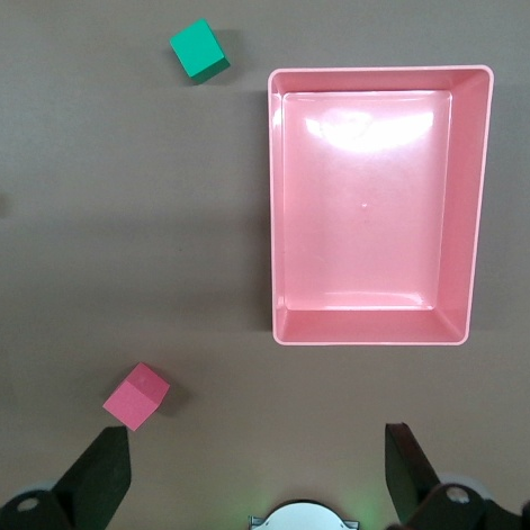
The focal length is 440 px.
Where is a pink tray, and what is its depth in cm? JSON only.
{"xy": [379, 146], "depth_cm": 57.6}
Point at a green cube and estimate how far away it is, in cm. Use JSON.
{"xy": [201, 56], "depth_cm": 51.2}
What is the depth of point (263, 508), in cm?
73.5
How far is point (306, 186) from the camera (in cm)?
59.3
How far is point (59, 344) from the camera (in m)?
0.672
